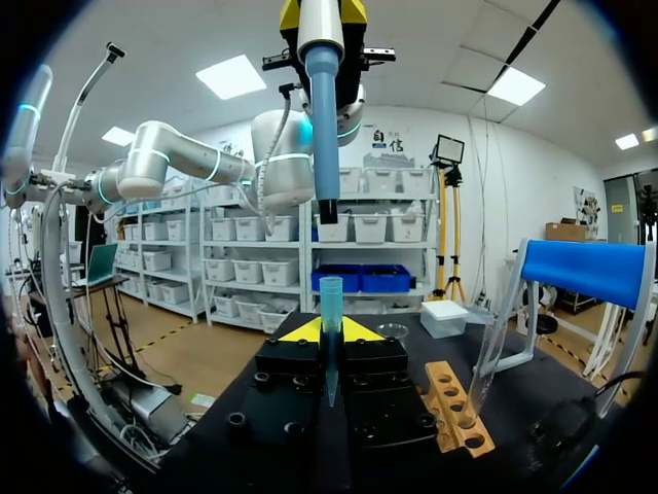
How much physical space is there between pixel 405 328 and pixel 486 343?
288mm

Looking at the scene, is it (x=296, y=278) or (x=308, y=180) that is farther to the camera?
(x=296, y=278)

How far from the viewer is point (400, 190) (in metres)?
1.884

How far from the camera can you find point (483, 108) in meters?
1.893

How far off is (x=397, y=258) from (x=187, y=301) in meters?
2.761

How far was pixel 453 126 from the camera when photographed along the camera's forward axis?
2.197m

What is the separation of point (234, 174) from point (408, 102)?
247.1 centimetres

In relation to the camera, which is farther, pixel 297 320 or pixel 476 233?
pixel 476 233

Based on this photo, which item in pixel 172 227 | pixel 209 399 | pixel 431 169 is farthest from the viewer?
pixel 172 227

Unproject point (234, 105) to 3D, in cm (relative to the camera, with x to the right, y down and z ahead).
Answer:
(-124.8, -170.5, 215.9)

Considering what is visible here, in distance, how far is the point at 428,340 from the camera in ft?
1.599

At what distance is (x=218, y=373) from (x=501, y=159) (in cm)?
388.4

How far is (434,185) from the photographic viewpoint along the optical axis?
1.743 m

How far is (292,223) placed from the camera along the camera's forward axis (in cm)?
200.5

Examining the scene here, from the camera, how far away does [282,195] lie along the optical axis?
1.137 ft

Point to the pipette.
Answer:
[320,113]

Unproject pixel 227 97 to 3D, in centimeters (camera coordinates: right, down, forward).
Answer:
(-121.9, -164.8, 188.7)

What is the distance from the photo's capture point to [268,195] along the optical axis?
0.345m

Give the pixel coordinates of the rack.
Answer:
(459,411)
